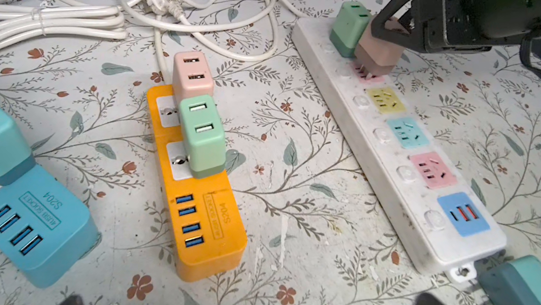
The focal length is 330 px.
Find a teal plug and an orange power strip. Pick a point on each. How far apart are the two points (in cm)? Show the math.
Teal plug: at (200, 122), depth: about 22.7 cm
Orange power strip: at (210, 238), depth: about 22.7 cm
Gap in the image plane: about 7.5 cm
Depth gap = 22.7 - 22.7 = 0.0 cm
Total distance = sqrt(gap in the image plane^2 + depth gap^2) = sqrt(7.5^2 + 0.0^2) = 7.5 cm
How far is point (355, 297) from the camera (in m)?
0.251
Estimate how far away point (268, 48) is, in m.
0.421
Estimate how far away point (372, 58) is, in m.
0.334
